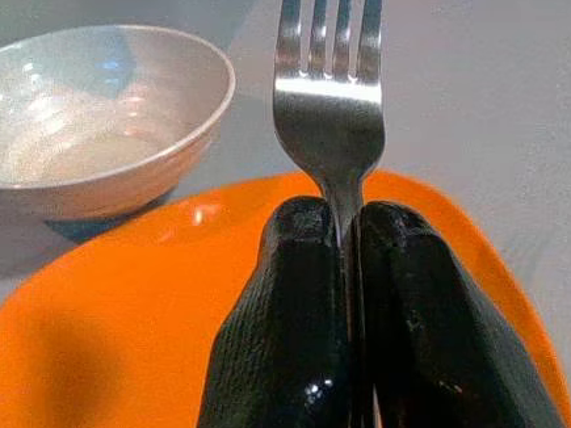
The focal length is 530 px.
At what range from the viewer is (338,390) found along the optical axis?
2.32 inches

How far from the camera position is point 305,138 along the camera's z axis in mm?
114

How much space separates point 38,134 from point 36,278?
0.347ft

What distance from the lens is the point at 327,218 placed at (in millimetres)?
87

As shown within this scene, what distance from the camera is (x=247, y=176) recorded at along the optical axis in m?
0.302

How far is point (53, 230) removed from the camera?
0.276 meters

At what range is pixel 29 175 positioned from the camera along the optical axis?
0.294 m

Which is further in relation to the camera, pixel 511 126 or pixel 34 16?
pixel 34 16

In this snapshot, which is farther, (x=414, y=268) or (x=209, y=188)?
(x=209, y=188)

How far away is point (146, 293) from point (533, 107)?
278mm

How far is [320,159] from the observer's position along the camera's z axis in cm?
11.4

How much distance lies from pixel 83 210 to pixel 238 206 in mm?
75

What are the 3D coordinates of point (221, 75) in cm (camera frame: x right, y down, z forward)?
(-3.4, -7.3, 27.7)

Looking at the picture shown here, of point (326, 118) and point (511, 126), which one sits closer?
point (326, 118)

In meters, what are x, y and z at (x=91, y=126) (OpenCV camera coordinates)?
(-0.115, -0.052, 0.315)

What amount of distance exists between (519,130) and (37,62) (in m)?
0.297

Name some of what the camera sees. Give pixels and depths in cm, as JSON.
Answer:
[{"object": "fork", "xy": [331, 78], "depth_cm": 12.1}]

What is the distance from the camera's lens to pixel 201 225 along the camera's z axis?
0.861 feet
